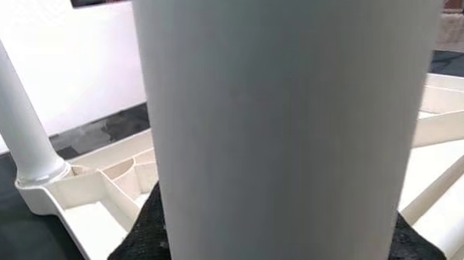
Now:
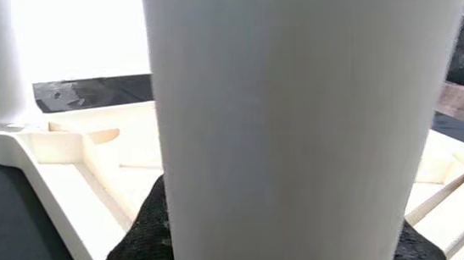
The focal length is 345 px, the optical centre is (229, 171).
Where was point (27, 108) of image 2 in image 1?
[49, 159]
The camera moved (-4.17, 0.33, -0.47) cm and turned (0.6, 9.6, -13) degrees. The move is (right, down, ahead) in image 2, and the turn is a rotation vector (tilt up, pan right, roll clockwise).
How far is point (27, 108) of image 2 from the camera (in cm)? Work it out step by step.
Same point in image 1: (49, 159)
Lens distortion: small
Corrected for the turn = (49, 159) rotated by (-0.6, -9.6, 13) degrees = (-24, 110)
Disparity in x = -24 − 27 = -51 px
Pixels from centre = -24 − 229 = -253 px
Depth = (focal length × move right − pixels from centre × move ahead) ÷ disparity = (345 × (-4.17) − (-253) × (-0.47)) ÷ (-51) = (-1438.65 − 118.91) ÷ (-51) = -1557.56 ÷ (-51) = 30.5 cm
